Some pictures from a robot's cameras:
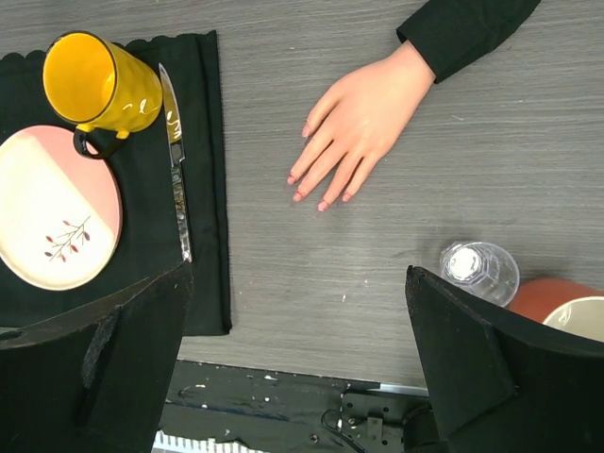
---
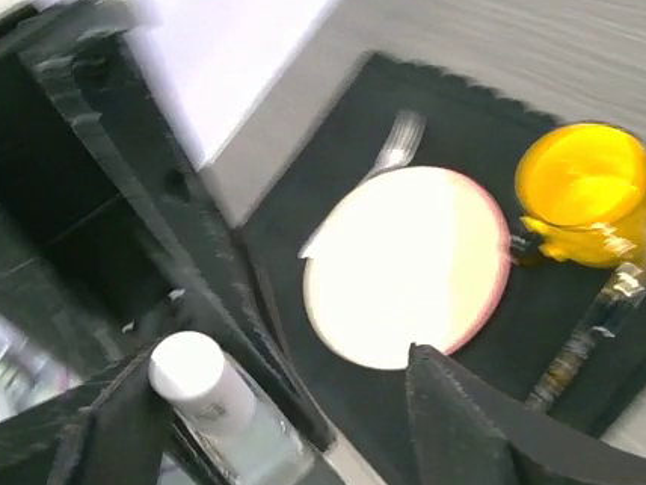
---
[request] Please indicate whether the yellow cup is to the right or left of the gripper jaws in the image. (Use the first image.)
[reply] left
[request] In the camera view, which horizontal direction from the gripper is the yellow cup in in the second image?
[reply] right
